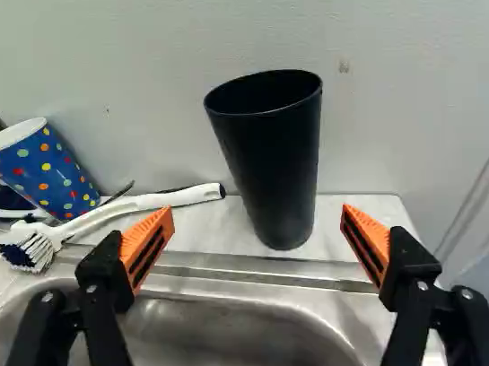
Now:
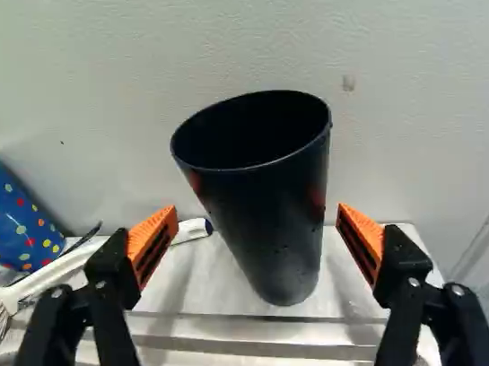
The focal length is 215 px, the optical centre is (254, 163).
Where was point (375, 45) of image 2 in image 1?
[366, 35]
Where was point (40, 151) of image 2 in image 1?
[88, 117]
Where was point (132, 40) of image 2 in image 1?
[173, 26]
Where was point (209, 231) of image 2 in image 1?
[222, 195]
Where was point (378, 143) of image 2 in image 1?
[368, 120]
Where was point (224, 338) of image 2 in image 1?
[232, 271]
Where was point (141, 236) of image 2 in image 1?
moved
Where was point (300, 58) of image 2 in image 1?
[305, 44]
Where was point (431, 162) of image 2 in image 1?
[414, 139]
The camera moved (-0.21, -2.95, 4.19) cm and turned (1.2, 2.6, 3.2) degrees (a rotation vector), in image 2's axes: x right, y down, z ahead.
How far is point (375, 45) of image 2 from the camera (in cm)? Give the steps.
Match in image 1: (366, 35)
Lens distortion: small
With the camera's turn undone = (366, 35) rotated by (-1.2, -2.6, -3.2) degrees = (346, 38)
Disparity in x = 346 - 375 = -29 px
Pixels from centre = 346 - 254 = 92 px
Depth = (focal length * move right - pixels from centre * move ahead) / disparity = (215 * (-0.21) - 92 * 4.19) / (-29) = (-45.15 - 385.48) / (-29) = -430.63 / (-29) = 14.8 cm
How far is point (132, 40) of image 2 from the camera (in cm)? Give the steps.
Match in image 1: (173, 26)
Lens distortion: small
With the camera's turn undone = (173, 26) rotated by (-1.2, -2.6, -3.2) degrees = (155, 35)
Disparity in x = 155 - 132 = 23 px
Pixels from centre = 155 - 254 = -99 px
Depth = (focal length * move right - pixels from centre * move ahead) / disparity = (215 * (-0.21) - (-99) * 4.19) / 23 = (-45.15 - (-414.81)) / 23 = 369.66 / 23 = 16.1 cm
